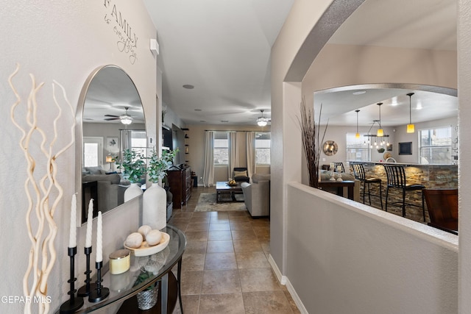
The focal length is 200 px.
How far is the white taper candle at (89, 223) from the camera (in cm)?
84.1
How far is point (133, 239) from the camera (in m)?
1.203
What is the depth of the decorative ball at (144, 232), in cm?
132.2
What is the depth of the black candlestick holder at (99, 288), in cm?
85.6
